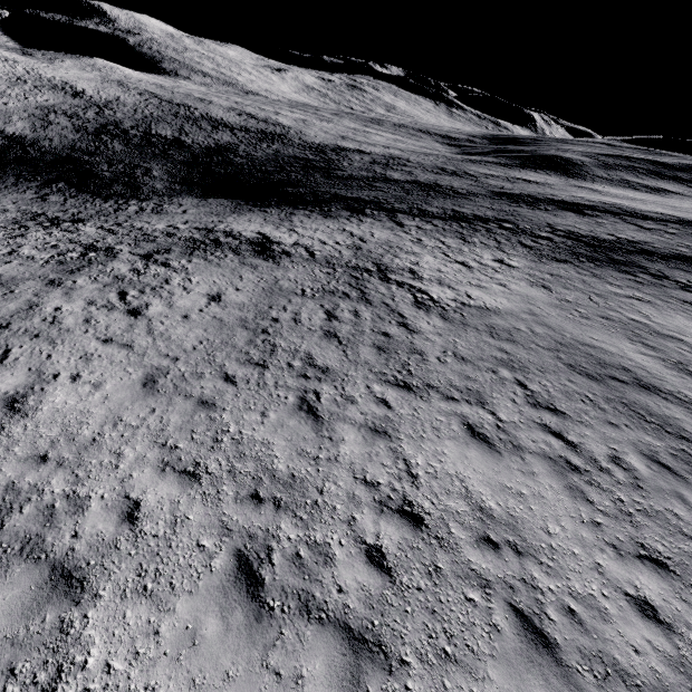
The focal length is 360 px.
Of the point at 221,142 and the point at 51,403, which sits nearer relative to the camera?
the point at 51,403

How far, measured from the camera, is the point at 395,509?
6504 mm

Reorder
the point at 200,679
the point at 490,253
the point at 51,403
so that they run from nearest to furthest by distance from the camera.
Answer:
the point at 200,679 < the point at 51,403 < the point at 490,253

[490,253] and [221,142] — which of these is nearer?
[490,253]

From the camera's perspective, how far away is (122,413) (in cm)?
799

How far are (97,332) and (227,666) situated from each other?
34.2ft

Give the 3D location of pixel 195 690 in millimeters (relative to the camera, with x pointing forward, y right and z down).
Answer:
(4084, -1723, 3944)

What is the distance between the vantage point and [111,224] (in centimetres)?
2966

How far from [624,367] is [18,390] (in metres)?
17.8

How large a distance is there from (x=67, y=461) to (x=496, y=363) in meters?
11.5

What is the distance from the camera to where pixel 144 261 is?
18.9 metres

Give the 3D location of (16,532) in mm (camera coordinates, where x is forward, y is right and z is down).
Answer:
(5405, -5025, 2843)

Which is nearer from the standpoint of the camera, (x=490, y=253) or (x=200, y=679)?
(x=200, y=679)

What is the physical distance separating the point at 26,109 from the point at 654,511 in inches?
3761

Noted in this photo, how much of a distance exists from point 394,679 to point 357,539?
1.81 meters

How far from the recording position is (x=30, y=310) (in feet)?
40.1

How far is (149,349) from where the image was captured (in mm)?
10577

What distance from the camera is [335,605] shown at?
502cm

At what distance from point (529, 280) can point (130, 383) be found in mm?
20228

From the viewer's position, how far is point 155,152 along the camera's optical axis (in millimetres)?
59109

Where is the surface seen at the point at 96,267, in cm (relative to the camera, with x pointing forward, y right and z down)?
(1748, -1228, -388)

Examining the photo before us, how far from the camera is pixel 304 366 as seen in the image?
1054cm

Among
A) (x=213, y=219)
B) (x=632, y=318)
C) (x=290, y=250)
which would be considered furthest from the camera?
(x=213, y=219)
